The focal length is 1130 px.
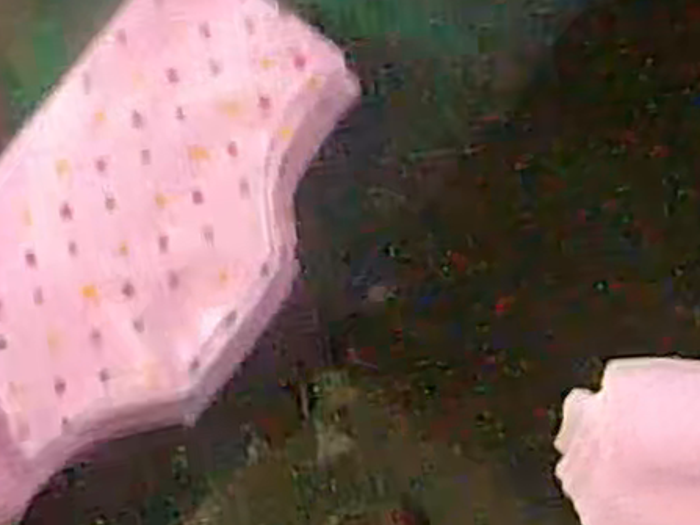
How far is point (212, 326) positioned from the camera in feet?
1.758

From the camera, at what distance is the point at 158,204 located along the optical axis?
548mm

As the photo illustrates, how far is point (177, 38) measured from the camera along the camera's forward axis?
567mm

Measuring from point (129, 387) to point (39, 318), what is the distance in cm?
5.5

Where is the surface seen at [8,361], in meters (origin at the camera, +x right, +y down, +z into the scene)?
(-0.163, 0.047, 0.527)

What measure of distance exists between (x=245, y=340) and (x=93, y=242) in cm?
8.8

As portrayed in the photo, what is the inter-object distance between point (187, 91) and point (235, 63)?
1.10 inches

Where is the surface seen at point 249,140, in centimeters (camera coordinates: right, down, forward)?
(-5.0, -6.0, 55.5)

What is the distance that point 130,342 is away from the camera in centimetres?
53.2

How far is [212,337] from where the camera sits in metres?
0.534

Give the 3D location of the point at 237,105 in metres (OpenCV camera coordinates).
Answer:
(-0.057, -0.077, 0.558)

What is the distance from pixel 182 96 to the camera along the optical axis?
1.834 ft

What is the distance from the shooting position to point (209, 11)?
1.875ft

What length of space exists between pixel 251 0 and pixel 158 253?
0.449ft

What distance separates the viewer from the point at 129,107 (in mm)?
557

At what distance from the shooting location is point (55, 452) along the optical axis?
1.684 ft

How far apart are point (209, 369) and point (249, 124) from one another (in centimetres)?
12.2

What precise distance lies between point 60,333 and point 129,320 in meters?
0.033
